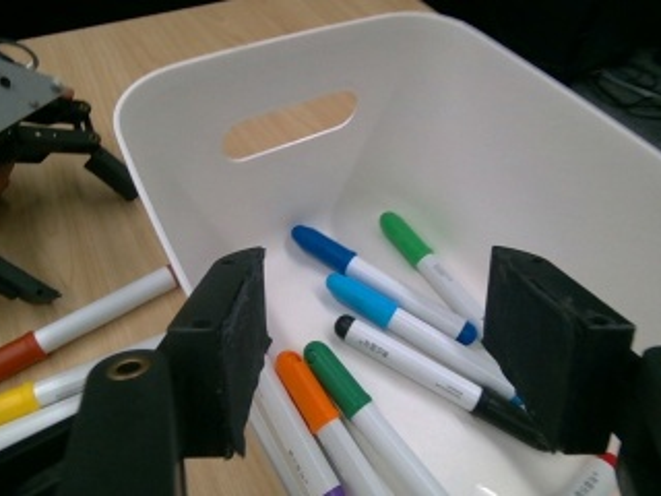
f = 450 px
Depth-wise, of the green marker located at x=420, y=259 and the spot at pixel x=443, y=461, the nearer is the spot at pixel x=443, y=461.
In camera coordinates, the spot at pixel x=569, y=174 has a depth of 8.3 inches.
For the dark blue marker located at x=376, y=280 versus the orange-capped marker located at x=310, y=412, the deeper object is the dark blue marker.
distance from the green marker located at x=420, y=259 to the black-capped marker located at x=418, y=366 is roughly 3.0 inches
